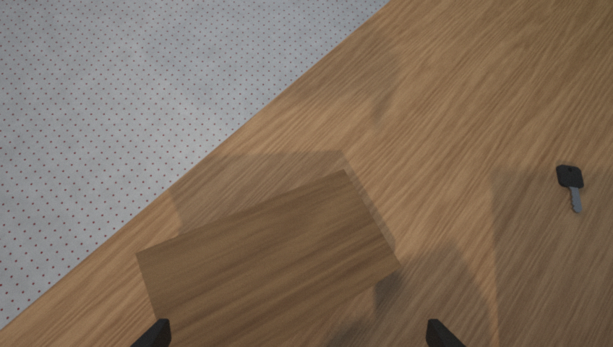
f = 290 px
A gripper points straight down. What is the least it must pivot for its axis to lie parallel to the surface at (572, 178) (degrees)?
90
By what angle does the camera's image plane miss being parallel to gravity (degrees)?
69
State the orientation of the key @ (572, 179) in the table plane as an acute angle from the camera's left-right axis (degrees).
82
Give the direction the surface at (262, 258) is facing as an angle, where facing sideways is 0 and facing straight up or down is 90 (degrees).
78
